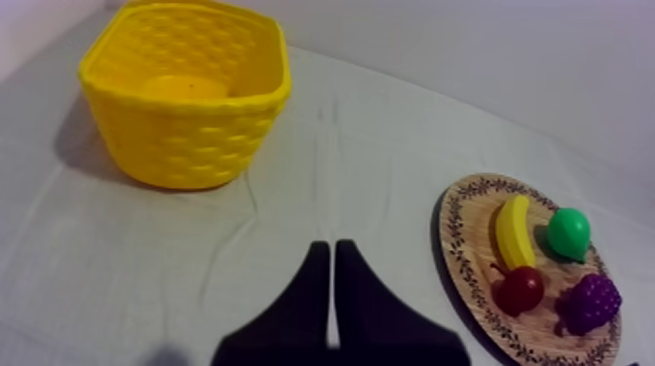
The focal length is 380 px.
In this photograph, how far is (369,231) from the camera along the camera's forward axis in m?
0.396

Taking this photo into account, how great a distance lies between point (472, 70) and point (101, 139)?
643 millimetres

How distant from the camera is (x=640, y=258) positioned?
532 mm

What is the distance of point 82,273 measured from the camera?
260mm

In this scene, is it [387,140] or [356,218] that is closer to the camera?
[356,218]

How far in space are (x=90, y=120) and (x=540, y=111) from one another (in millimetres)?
829

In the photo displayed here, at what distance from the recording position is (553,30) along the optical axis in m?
0.599

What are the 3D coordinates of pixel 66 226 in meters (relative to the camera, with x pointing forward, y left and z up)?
(0.284, 0.239, -0.037)

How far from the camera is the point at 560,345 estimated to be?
1.115 feet

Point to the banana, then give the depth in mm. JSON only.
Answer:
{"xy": [513, 232], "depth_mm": 412}

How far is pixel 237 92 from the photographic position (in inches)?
18.50

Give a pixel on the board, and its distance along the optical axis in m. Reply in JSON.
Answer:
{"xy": [459, 236], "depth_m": 0.415}

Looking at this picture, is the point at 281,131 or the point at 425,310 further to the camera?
the point at 281,131

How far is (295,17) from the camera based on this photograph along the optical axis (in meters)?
0.624

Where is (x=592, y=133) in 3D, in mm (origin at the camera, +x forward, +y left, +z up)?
(743, -644, 126)

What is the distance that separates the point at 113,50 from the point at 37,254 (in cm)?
21.8

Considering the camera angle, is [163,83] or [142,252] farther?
[163,83]

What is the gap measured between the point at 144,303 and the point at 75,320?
61 mm

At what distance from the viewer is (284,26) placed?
2.087 ft
